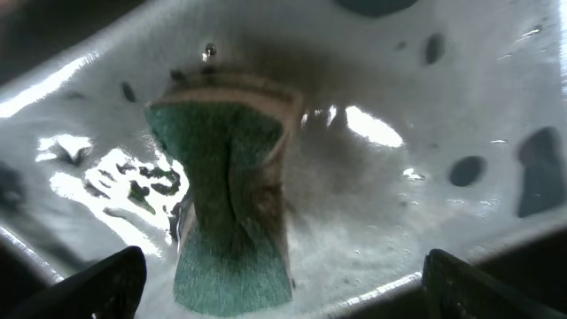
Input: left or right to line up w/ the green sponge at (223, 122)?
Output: Left.
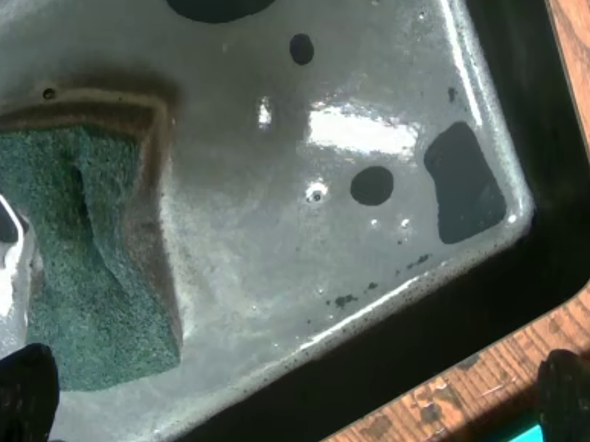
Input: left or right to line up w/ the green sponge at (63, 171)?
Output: Left.
